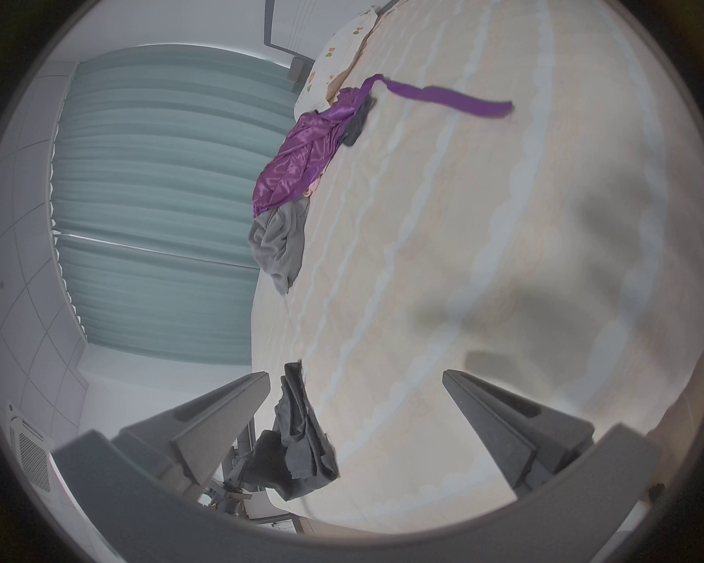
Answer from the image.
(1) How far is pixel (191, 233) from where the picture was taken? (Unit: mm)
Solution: Depth: 1288 mm.
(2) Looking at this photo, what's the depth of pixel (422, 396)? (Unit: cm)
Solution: Looks like 11.5 cm.
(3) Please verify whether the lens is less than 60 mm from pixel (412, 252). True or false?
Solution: false
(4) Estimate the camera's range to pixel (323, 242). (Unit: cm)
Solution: It's roughly 30.8 cm from the lens.
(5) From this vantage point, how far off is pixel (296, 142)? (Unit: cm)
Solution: The camera is 35.1 cm from pixel (296, 142).
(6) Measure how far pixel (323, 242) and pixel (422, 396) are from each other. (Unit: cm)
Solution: I'd say 25.9 cm.
